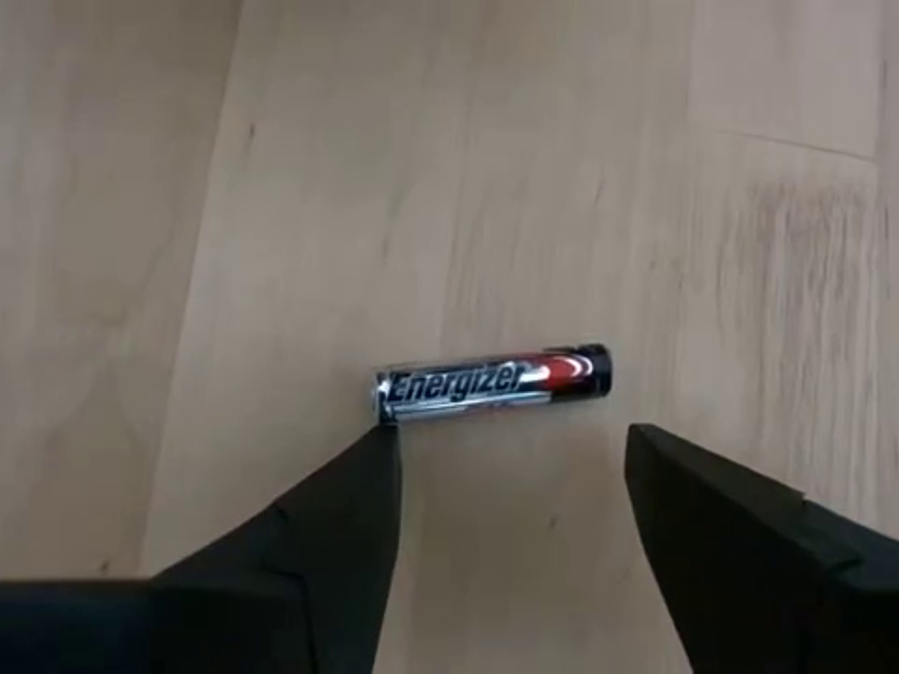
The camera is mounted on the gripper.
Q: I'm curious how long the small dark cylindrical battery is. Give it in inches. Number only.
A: 1.7
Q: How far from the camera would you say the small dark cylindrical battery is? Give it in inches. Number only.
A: 4.3
